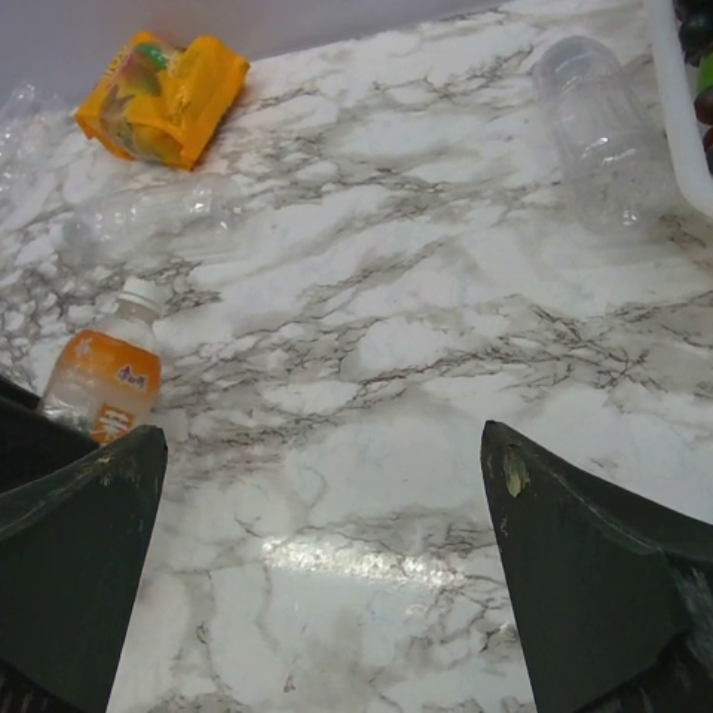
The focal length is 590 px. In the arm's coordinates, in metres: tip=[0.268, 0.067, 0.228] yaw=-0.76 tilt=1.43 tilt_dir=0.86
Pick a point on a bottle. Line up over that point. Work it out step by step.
Bottle: at (107, 372)
Where the gripper would land: (478, 583)
Gap right in the picture ~ -0.198 m
Gap up in the picture ~ 0.125 m
Picture right, in the arm's axes = (cos(yaw), sin(yaw)) = (cos(-0.76), sin(-0.76)) = (0.725, -0.689)
Picture up, in the arm's axes = (-sin(yaw), cos(yaw)) = (0.689, 0.725)
Move = gap right * picture right + gap up * picture up = -0.198 * (0.725, -0.689) + 0.125 * (0.689, 0.725) = (-0.057, 0.227) m
Goal = tip + move = (0.268, 0.067) + (-0.057, 0.227) = (0.211, 0.294) m
Length of the move = sqrt((-0.057)**2 + 0.227**2) = 0.234 m
Lined up already (within 0.02 m)? 0.234 >= 0.02, so no
